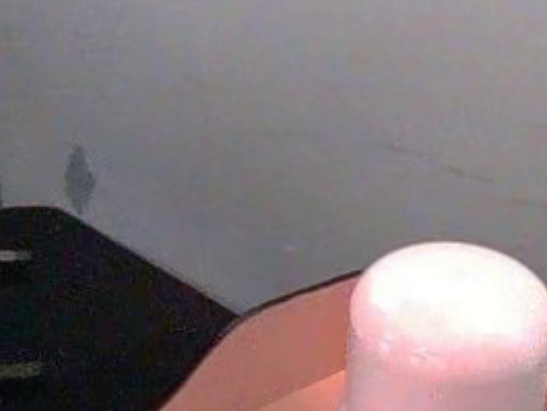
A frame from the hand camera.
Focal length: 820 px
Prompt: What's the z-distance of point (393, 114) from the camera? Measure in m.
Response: 0.528 m

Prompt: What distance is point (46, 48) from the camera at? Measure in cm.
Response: 90.4 cm

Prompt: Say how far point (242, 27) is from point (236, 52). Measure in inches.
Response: 0.8 in

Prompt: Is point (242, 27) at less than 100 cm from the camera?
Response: Yep

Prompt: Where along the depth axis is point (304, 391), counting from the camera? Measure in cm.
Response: 43.6 cm

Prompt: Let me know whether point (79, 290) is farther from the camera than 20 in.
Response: Yep

